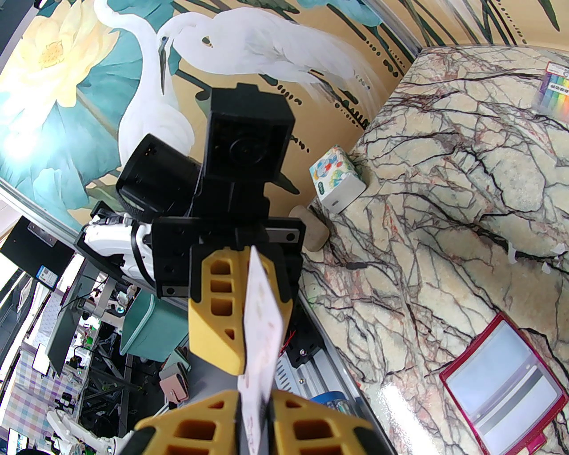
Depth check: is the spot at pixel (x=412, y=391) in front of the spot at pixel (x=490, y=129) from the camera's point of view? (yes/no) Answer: Yes.
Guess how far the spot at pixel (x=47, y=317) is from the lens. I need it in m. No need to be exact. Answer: ~3.43 m.
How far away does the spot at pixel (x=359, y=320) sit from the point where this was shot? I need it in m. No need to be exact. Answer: ~0.42 m.
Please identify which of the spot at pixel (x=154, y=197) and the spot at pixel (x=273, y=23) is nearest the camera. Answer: The spot at pixel (x=154, y=197).
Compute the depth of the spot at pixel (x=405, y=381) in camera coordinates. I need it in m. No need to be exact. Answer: ~0.30 m.
